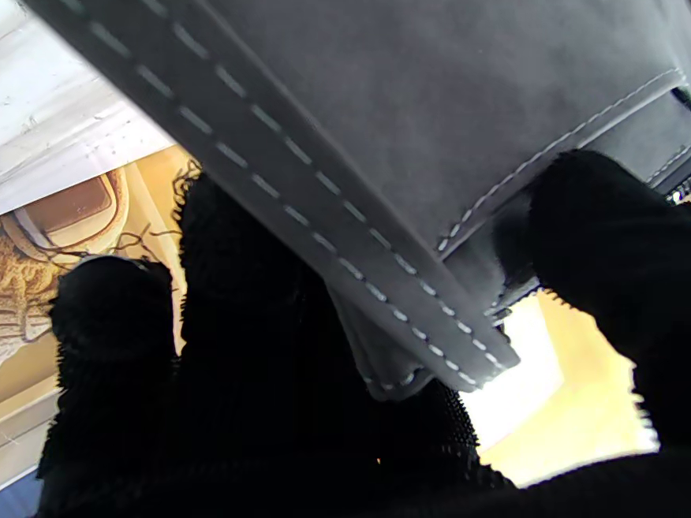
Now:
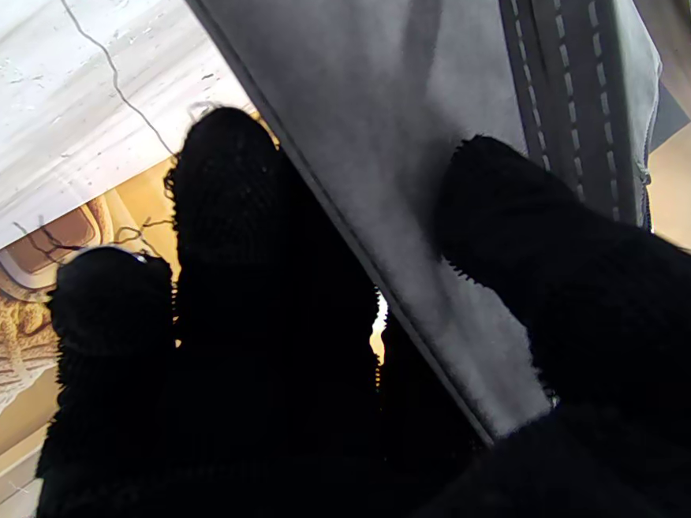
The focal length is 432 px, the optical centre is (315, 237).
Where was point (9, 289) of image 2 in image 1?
[23, 247]
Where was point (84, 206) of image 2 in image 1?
[104, 175]
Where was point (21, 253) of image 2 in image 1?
[39, 213]
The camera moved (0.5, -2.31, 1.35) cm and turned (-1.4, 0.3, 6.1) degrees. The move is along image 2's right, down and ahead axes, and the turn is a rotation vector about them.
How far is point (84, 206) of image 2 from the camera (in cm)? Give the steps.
In image 1: (104, 175)
Lens distortion: small
Without the rotation = (104, 175) rotated by (1.4, -0.3, -6.1) degrees = (95, 187)
Parallax in y = 187 - 206 = -19 px
Pixels from centre = 187 - 237 = -50 px
Depth = (focal length * move down - pixels from centre * move ahead) / parallax = (432 * (-2.31) - (-50) * 1.35) / (-19) = (-997.92 - (-67.5)) / (-19) = -930.42 / (-19) = 49.0 cm
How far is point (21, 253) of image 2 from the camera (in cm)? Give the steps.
In image 1: (39, 213)
Lens distortion: small
Without the rotation = (39, 213) rotated by (1.4, -0.3, -6.1) degrees = (34, 232)
Parallax in y = 232 - 253 = -21 px
Pixels from centre = 232 - 237 = -5 px
Depth = (focal length * move down - pixels from centre * move ahead) / parallax = (432 * (-2.31) - (-5) * 1.35) / (-21) = (-997.92 - (-6.75)) / (-21) = -991.17 / (-21) = 47.2 cm
